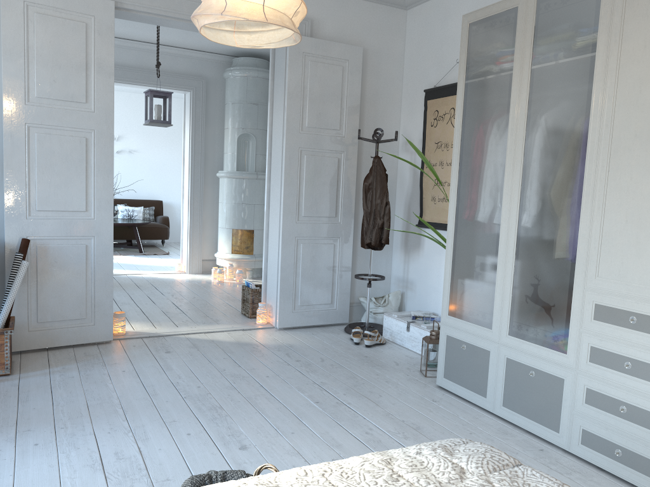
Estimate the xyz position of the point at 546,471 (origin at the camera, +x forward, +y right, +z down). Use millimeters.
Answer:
(2409, 950, 932)

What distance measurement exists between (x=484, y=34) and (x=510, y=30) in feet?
1.02

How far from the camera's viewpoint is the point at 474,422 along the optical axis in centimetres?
290

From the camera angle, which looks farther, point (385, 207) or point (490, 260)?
point (490, 260)

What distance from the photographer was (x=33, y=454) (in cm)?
235

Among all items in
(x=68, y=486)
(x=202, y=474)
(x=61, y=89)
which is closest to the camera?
(x=202, y=474)

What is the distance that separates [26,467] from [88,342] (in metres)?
1.76

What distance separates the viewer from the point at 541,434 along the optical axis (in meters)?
2.72

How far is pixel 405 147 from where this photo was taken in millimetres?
4945

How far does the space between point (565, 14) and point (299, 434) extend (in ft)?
15.1

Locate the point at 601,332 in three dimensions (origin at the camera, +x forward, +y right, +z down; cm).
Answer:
(243, 119, 34)

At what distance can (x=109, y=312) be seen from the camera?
157 inches

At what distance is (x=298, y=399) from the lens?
3107mm

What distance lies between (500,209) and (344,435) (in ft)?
11.4

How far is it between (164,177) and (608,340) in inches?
384

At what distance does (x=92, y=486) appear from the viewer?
2126mm

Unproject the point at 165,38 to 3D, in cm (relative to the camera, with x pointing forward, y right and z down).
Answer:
(647, -184, -248)

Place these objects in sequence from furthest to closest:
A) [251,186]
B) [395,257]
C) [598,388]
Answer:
1. [251,186]
2. [395,257]
3. [598,388]

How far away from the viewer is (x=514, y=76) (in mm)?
2852

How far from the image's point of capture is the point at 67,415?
2.75m

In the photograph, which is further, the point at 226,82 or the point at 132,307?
the point at 226,82

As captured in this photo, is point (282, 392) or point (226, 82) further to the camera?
point (226, 82)

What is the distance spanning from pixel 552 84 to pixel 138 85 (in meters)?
4.68
